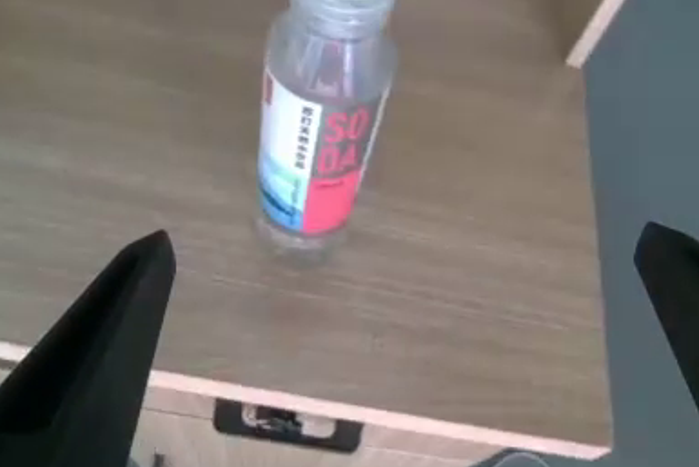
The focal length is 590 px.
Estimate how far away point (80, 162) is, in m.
0.38
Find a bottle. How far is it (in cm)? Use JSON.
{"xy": [331, 55], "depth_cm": 23.3}
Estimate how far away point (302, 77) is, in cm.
24.2
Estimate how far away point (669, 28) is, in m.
1.68
